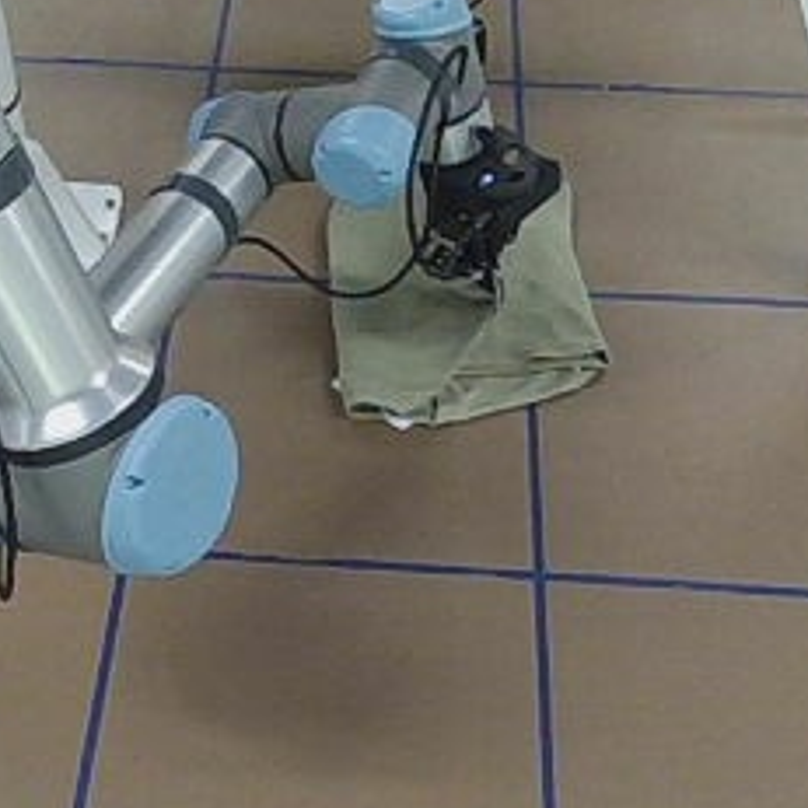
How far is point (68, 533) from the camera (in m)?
0.828
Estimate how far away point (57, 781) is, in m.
1.113
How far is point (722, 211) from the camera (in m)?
1.555
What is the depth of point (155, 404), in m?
0.796
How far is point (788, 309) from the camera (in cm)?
145.1
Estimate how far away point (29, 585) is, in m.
1.226
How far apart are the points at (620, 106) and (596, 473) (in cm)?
63.0
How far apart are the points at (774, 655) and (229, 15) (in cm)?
117.2
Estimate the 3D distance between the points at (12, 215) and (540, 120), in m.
1.122
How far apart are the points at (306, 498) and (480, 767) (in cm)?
33.5
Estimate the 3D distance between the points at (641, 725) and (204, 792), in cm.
39.0
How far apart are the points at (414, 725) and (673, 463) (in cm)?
41.3
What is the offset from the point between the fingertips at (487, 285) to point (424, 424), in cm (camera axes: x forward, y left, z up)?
4.1, 6.0, -13.6
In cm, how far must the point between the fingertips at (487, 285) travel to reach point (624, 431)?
21.0
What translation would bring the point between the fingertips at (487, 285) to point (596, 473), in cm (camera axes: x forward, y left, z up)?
0.5, -11.1, -19.0
